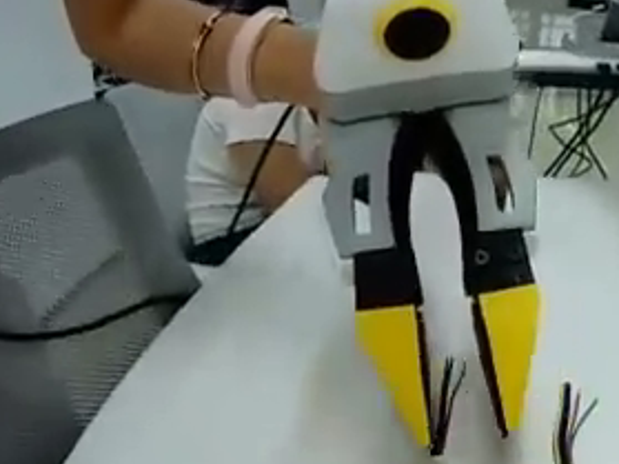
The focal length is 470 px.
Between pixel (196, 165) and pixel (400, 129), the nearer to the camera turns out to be pixel (400, 129).
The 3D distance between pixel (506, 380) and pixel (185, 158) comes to 899 millimeters.
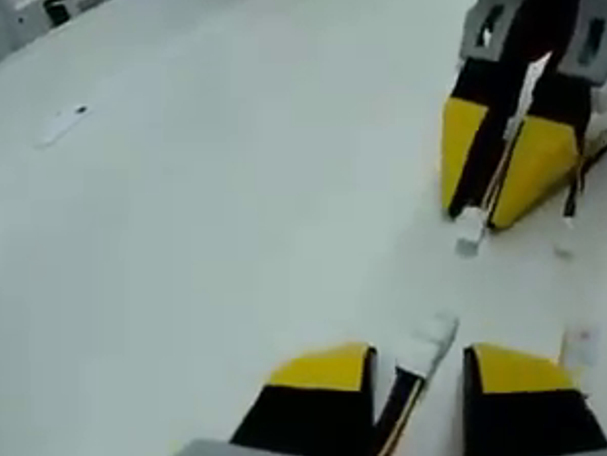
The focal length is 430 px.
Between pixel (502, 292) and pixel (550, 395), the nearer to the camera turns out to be pixel (550, 395).
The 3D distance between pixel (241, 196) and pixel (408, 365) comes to 121 millimeters.
